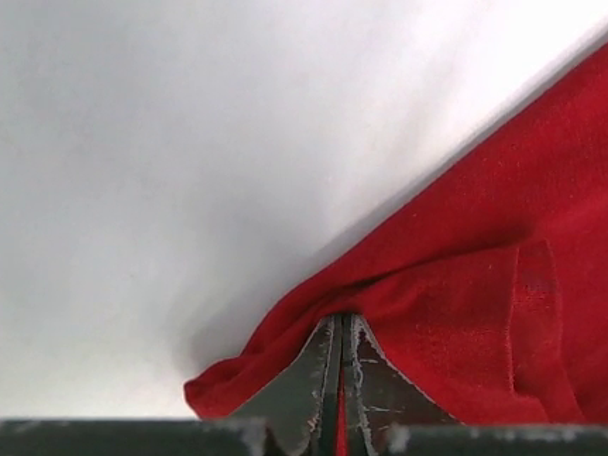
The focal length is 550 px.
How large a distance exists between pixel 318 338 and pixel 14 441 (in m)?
0.092

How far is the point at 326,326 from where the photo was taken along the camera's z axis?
132 millimetres

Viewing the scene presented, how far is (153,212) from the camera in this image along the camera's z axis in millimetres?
128

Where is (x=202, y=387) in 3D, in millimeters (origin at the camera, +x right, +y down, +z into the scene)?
(-27, 42, 146)

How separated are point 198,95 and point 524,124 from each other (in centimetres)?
8.6

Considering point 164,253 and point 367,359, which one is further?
point 164,253

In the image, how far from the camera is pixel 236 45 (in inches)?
4.76

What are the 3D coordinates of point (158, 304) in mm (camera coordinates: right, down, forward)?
(-35, 19, 137)

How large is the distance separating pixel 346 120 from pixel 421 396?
0.071m

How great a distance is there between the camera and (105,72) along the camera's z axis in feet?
0.379

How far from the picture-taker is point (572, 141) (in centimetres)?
15.0

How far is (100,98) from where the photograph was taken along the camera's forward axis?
4.60 inches

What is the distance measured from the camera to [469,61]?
13.8cm

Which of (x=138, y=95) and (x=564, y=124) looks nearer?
(x=138, y=95)

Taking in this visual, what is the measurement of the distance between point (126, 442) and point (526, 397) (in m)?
0.172

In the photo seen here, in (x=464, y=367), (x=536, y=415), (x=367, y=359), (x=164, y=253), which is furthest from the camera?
(x=536, y=415)

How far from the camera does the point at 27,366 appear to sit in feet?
0.435
